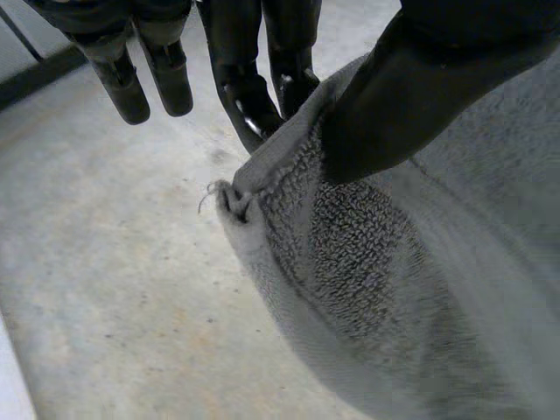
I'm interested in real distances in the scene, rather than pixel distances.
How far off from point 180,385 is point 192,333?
0.080 meters

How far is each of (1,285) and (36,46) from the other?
2.648 ft

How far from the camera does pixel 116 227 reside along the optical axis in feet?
2.443

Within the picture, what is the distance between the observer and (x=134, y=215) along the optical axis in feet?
2.478

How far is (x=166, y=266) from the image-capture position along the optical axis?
26.24 inches

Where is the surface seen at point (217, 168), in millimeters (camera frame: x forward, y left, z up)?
(791, 146, 103)

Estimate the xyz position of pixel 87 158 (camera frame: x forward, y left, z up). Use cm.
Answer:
(89.5, 50.8, 14.2)

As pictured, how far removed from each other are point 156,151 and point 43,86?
2.013 ft

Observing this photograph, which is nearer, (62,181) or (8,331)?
(8,331)

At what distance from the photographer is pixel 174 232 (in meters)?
0.709

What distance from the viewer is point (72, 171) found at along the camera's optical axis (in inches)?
34.43

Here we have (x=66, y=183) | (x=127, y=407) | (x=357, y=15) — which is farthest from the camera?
(x=357, y=15)

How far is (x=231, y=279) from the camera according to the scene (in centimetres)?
62.8

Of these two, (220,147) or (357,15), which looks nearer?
(220,147)

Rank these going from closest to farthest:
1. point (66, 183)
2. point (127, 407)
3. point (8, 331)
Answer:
point (127, 407) → point (8, 331) → point (66, 183)

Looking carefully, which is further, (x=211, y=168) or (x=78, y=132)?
(x=78, y=132)

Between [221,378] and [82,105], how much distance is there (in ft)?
3.030

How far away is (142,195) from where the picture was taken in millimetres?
785

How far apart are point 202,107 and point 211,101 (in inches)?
1.21

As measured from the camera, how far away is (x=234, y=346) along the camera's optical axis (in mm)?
558

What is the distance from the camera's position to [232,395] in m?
0.518

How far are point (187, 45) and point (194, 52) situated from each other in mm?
62

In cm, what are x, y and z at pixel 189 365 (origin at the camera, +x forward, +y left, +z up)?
(55.4, 14.8, -24.7)
